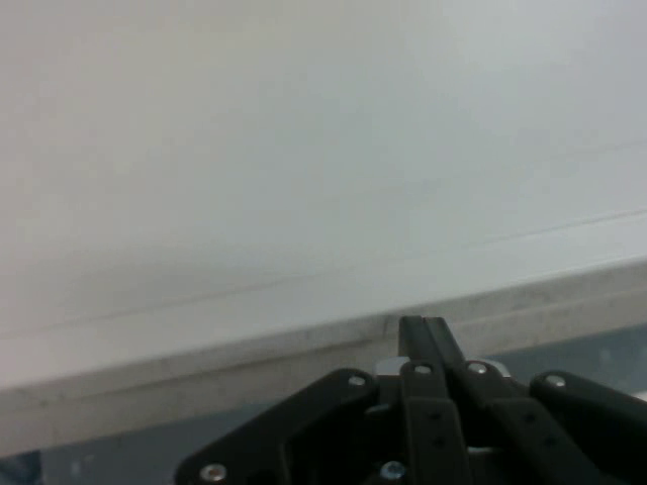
Input: Length of the straight line joining the surface at (x=353, y=102) and the surface at (x=338, y=86), in centimeters? No need to be exact.
Output: 1 centimetre
Input: The surface at (x=353, y=102) closer than the surface at (x=295, y=412)? Reply YES or NO.
Output: NO
Input: Tell me the distance between the camera and the surface at (x=337, y=77). Use centimeters. No need to be exact.
Output: 24 centimetres
